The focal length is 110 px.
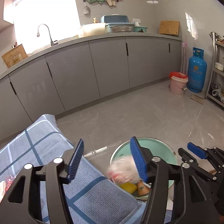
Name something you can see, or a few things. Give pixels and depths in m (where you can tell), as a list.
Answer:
- blue-checked grey cloth (41,146): 0.246 m
- blurred crumpled pale wrapper (121,169)

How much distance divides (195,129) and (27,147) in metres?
1.19

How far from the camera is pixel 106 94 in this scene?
1232mm

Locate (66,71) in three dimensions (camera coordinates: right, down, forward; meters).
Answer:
(-0.419, -0.383, 0.887)

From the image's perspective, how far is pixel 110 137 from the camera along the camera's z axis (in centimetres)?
88.0

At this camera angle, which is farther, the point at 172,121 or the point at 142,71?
the point at 142,71

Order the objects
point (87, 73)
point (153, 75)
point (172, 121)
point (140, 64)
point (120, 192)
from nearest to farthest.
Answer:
point (120, 192)
point (172, 121)
point (87, 73)
point (140, 64)
point (153, 75)

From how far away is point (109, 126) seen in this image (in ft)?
3.21

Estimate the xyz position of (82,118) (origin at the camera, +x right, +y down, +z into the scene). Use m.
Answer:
(-0.311, 0.064, 1.113)

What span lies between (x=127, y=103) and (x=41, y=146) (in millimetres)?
1061

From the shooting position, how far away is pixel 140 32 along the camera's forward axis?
110.6 centimetres

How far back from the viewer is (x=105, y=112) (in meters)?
1.13

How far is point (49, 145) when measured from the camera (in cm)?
25.0

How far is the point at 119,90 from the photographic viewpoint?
4.177 ft

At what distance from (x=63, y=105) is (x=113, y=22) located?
126.5 cm

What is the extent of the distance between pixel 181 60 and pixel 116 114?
158.8cm

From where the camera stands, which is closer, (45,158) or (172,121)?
(45,158)

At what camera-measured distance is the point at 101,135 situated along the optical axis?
0.91 m
